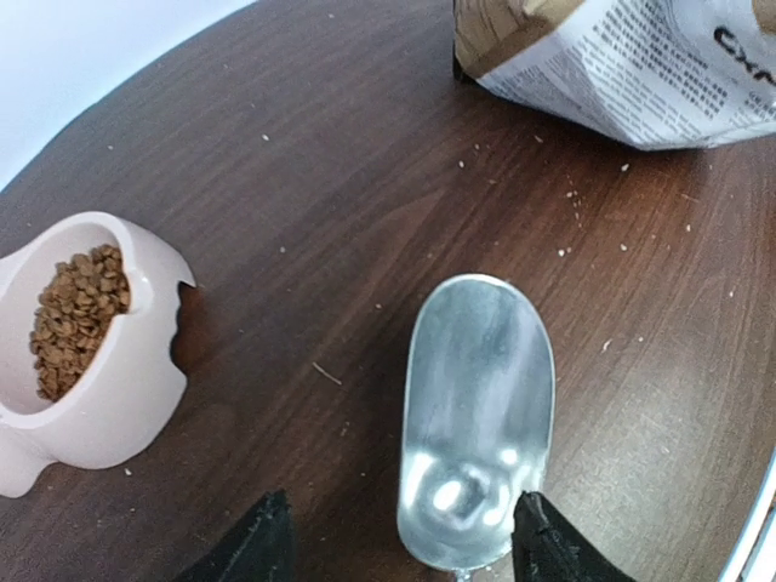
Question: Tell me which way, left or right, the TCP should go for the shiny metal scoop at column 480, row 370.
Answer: Should be right.

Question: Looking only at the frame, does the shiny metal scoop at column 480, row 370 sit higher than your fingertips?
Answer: Yes.

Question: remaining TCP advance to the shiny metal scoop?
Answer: 2.4 inches or so.

